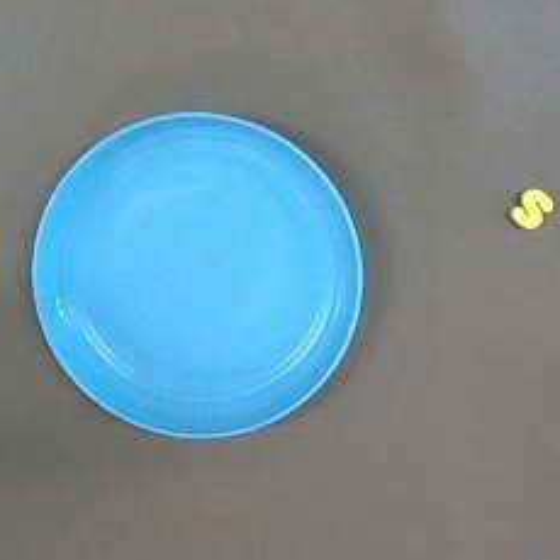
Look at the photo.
Width-wise, the blue plate @ 198,259 comes in at 197mm.
From the viewpoint of this photo, the blue plate @ 198,259 is 581mm away.
